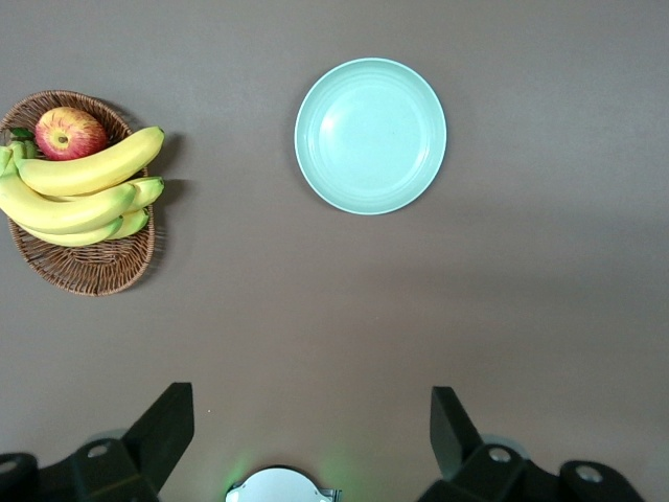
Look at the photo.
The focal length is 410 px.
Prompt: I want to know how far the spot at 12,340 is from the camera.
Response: 25.5in.

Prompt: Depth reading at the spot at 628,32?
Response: 20.2in.

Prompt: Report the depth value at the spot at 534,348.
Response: 24.9in.

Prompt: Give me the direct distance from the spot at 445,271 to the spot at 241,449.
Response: 18.1in.

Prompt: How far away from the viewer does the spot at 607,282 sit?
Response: 23.7in.

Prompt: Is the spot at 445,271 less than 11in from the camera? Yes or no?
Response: No.

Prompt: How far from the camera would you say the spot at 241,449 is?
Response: 27.3in.

